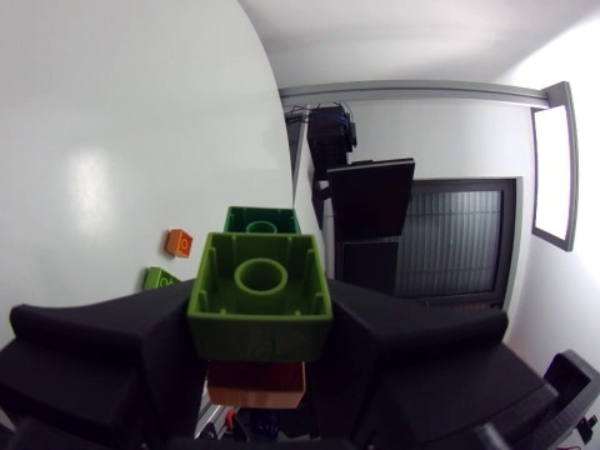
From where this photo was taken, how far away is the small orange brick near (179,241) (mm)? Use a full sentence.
The camera is separated from the small orange brick near (179,241) by 353 mm.
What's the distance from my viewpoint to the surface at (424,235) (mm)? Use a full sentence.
Along the camera's viewing axis, the surface at (424,235) is 2502 mm out.
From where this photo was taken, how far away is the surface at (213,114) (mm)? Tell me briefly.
The depth of the surface at (213,114) is 482 mm.
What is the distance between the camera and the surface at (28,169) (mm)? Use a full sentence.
The camera is separated from the surface at (28,169) by 153 mm.
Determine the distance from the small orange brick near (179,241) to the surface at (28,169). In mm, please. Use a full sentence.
A straight line from the small orange brick near (179,241) to the surface at (28,169) would be 221 mm long.
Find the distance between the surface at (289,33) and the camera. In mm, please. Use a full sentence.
Measured from the camera, the surface at (289,33) is 850 mm away.
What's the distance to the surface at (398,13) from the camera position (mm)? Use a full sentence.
The distance from the camera to the surface at (398,13) is 696 mm.
